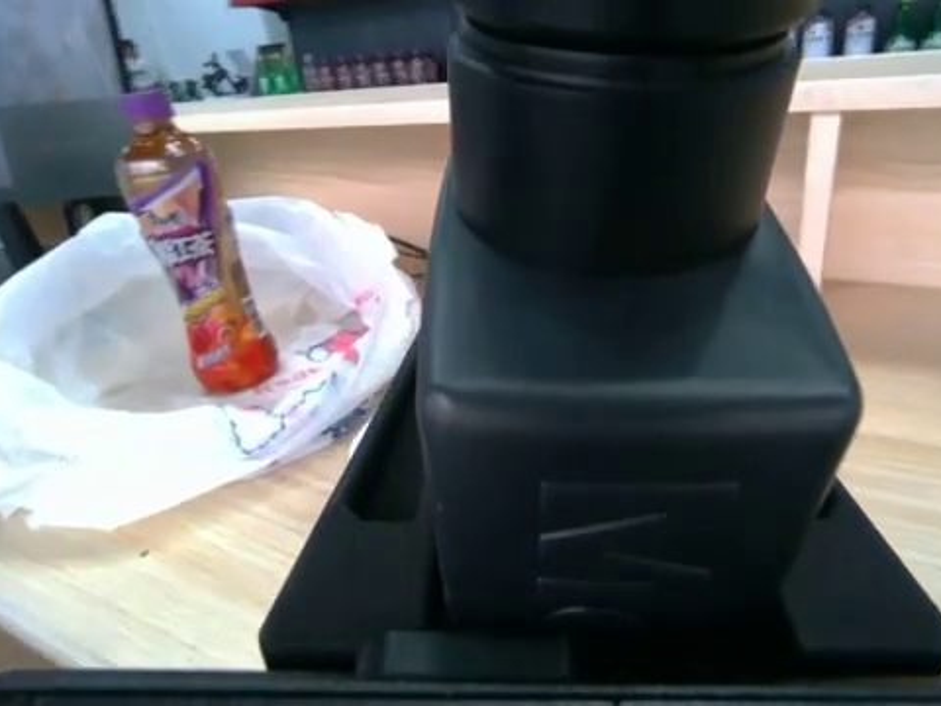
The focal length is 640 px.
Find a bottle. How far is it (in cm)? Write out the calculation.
Pixel: (165, 165)
Edge pixels: (135, 95), (251, 387)
Apparent size = sqrt((251 - 135)**2 + (387 - 95)**2) = 314 px
Real size ~ 21.9 cm
Depth = focal length * real size / apparent size = 640 * 21.9 / 314 = 44.6 cm
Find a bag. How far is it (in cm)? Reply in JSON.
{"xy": [104, 440], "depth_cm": 39.5}
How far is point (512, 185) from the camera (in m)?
0.061
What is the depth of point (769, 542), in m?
0.062
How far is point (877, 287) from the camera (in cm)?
51.7
